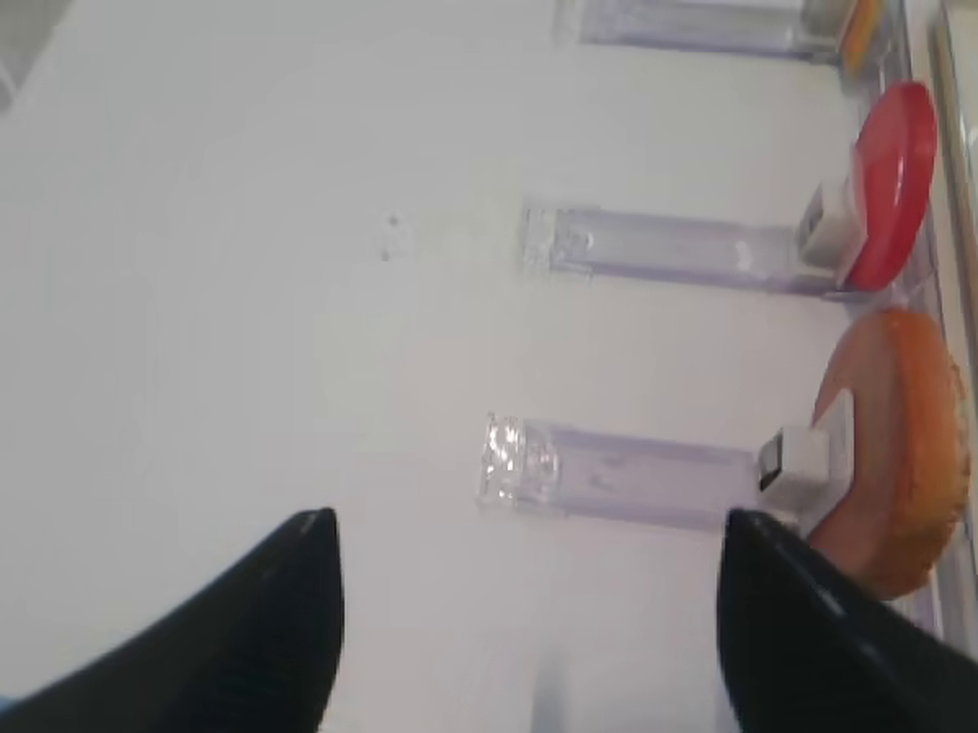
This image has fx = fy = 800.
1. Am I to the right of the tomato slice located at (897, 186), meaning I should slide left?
no
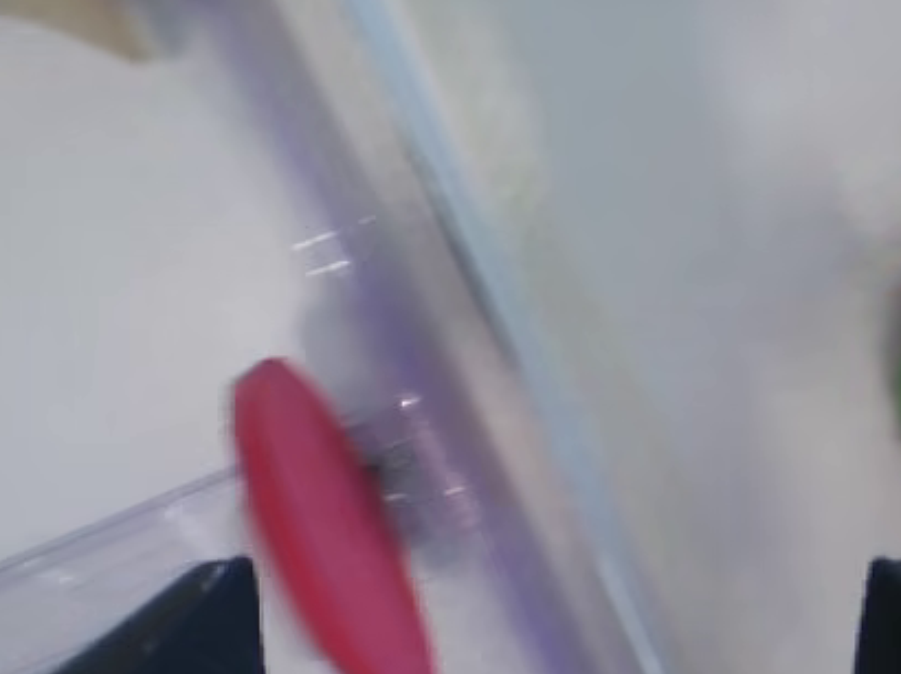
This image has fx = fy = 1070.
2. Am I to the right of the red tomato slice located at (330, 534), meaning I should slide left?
yes
